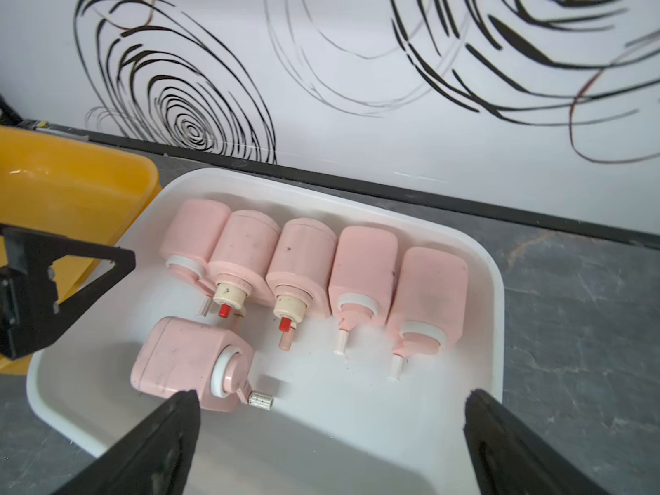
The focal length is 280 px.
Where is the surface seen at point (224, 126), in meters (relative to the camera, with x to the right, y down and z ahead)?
(-0.165, -0.175, 0.429)

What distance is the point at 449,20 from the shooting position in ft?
0.823

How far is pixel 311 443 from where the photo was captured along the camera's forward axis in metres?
0.242

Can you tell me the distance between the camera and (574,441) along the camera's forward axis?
230 millimetres

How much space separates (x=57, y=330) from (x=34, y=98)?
1.969 ft

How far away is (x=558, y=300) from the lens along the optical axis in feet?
0.943

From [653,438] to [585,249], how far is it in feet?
0.556

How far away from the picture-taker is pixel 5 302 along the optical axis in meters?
0.153

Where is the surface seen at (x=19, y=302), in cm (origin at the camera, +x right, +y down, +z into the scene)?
(-17.2, 2.8, 15.3)

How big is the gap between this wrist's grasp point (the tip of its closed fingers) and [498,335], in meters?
0.164

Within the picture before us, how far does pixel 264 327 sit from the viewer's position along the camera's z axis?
0.964ft

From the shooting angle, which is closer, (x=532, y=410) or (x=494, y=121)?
(x=532, y=410)

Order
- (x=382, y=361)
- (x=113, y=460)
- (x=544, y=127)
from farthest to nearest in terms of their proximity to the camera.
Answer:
1. (x=544, y=127)
2. (x=382, y=361)
3. (x=113, y=460)

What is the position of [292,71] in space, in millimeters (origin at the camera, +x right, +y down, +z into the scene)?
(-45, -197, 331)

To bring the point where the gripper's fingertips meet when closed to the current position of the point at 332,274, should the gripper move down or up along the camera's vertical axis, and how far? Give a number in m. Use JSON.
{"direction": "up", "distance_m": 0.029}

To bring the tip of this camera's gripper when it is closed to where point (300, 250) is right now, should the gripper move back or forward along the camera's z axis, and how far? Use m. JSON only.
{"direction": "forward", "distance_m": 0.140}

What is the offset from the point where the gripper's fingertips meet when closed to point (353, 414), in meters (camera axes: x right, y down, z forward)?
(0.020, 0.089, 0.153)

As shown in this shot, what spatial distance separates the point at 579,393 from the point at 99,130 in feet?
2.584

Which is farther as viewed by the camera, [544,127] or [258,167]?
[258,167]

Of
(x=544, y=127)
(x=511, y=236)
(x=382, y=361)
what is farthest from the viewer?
(x=511, y=236)

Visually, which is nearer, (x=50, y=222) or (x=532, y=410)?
(x=532, y=410)

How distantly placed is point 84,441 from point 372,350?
0.758 feet

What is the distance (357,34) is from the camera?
0.924 feet

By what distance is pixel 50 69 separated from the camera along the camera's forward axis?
1.471ft

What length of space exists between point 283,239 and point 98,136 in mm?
515

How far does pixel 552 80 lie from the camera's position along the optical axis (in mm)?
260

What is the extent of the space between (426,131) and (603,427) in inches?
12.30
